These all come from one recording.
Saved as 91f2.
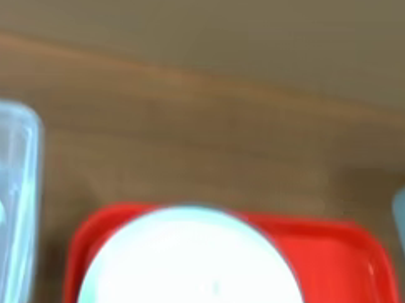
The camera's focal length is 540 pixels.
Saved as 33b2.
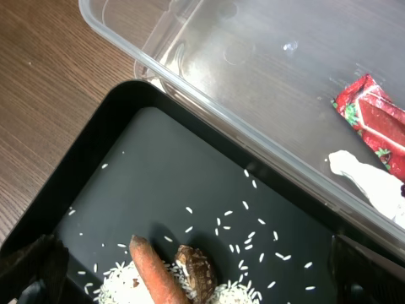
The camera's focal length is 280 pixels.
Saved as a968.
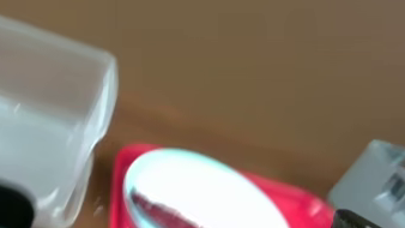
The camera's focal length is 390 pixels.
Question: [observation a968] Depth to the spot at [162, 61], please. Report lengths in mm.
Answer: It's 612mm away.

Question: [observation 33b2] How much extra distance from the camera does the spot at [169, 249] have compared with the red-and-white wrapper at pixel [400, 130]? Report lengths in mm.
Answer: Close to 31mm.

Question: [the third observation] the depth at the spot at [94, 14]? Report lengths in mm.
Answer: Maybe 563mm.

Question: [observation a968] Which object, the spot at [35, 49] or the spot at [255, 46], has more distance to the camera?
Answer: The spot at [255, 46] lies farther out.

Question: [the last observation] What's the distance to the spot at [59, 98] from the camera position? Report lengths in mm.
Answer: Roughly 454mm.

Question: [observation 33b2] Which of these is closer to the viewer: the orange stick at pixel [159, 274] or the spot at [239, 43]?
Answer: The nearer one is the orange stick at pixel [159, 274].

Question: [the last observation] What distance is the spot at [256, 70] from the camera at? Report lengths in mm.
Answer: About 642mm.

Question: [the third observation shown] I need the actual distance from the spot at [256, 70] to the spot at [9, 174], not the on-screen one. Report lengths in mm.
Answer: I get 417mm.

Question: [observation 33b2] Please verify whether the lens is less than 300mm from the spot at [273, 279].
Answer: yes

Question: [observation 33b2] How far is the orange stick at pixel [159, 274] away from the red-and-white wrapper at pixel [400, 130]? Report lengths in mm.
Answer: That's roughly 202mm.

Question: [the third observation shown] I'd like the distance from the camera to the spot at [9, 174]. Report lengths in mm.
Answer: Around 349mm.

